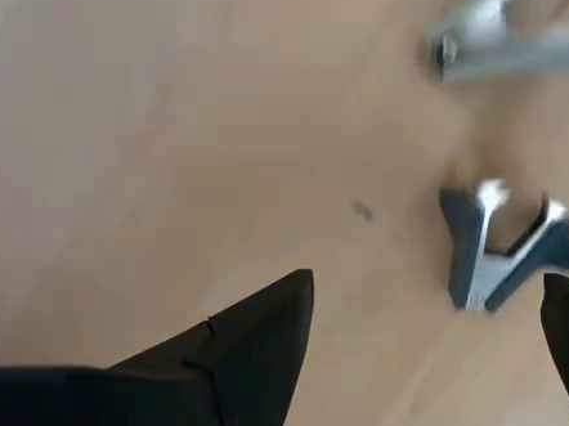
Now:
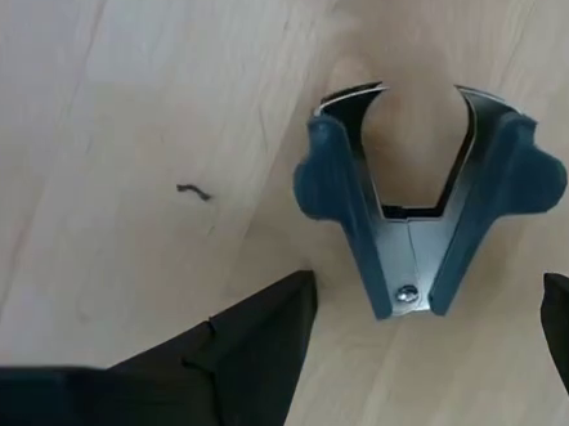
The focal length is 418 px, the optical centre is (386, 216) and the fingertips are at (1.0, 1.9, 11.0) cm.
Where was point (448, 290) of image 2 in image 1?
[499, 301]
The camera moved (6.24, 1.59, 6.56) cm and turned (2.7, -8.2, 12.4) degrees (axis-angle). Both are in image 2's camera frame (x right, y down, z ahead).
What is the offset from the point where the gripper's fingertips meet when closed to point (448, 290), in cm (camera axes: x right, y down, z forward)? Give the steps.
Match in image 1: (499, 301)
Lens distortion: small
With the camera's turn undone = (499, 301) rotated by (-2.7, 8.2, -12.4) degrees = (587, 292)
Shift in x = 587 - 448 = 139 px
Pixels from centre = 587 - 386 = 201 px
Depth = (focal length * move right - pixels from centre * move ahead) / shift = (418 * 6.24 - 201 * 6.56) / 139 = (2608.32 - 1318.56) / 139 = 1289.76 / 139 = 9.3 cm
Right of the camera = (x - centre x) * depth / focal length = (448 - 386) * 9.3 / 418 = 1.4 cm
Down from the camera = (y - centre y) * depth / focal length = (290 - 216) * 9.3 / 418 = 1.6 cm
Offset = (right, down, depth) - fingertips = (1.4, 1.6, 9.3) - (1.0, 1.9, 11.0) = (0.4, -0.3, -1.7) cm
If I closed now, would that point be between the fingertips? yes
